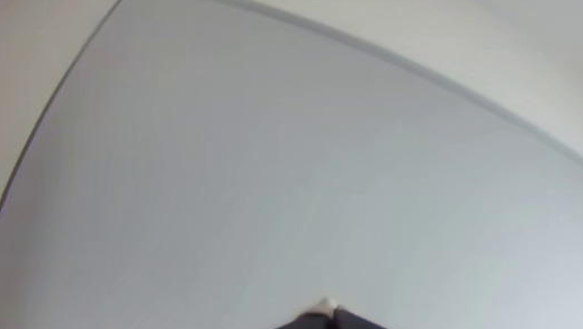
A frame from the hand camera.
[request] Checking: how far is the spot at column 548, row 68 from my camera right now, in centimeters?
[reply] 116.0
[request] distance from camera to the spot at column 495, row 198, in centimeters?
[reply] 93.5
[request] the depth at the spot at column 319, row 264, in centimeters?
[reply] 81.9
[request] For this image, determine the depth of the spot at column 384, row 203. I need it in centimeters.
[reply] 88.9
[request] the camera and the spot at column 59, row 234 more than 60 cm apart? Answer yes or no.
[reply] Yes.
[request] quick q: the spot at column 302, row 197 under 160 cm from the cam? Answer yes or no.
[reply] Yes.
